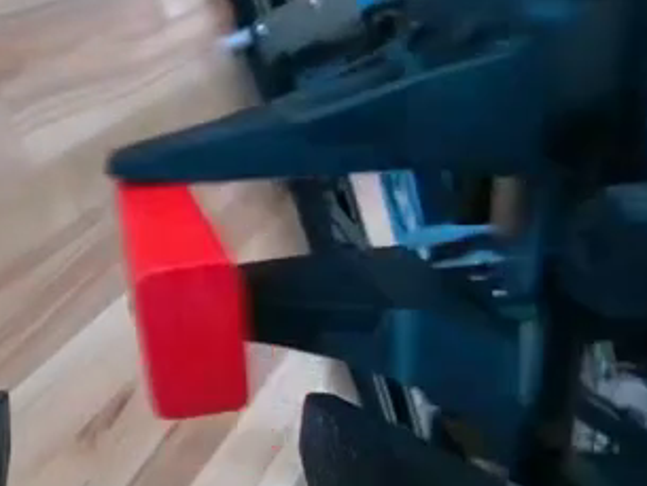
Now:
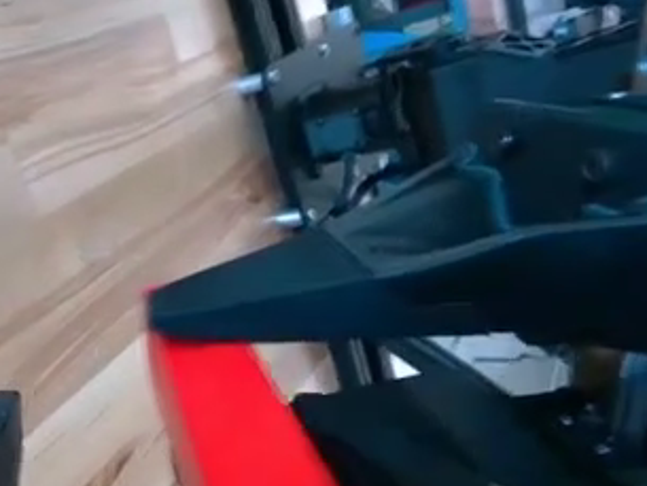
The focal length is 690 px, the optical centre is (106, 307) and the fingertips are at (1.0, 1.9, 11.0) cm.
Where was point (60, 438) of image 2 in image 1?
[58, 380]
